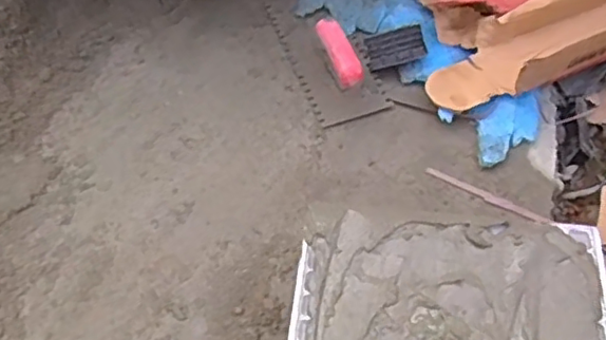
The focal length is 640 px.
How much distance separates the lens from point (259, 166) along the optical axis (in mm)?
854

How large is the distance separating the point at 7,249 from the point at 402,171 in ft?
1.674

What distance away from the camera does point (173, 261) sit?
78.2cm

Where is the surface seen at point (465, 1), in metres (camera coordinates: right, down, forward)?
(0.228, -0.237, 0.910)

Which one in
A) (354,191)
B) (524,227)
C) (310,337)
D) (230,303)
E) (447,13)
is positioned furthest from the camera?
(447,13)

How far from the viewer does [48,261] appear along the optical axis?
794 mm

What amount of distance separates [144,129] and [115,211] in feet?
0.443

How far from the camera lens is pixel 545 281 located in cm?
60.5

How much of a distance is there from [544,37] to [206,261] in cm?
57.4

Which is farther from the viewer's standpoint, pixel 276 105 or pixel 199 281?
pixel 276 105

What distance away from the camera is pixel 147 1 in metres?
1.067

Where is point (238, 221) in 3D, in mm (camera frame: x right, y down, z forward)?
(-82, 65, 809)

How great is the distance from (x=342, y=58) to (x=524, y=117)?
0.849ft

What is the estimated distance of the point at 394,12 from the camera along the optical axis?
0.987 meters

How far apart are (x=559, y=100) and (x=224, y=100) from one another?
0.476 m

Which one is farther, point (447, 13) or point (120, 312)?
point (447, 13)

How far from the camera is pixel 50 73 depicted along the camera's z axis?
97.3cm

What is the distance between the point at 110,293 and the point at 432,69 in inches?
20.94

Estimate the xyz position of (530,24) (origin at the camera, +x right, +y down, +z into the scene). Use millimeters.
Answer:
(326, -208, 923)

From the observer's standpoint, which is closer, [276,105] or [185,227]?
[185,227]

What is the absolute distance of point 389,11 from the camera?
3.253 feet

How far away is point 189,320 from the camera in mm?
737

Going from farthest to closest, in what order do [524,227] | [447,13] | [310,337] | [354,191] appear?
1. [447,13]
2. [354,191]
3. [524,227]
4. [310,337]
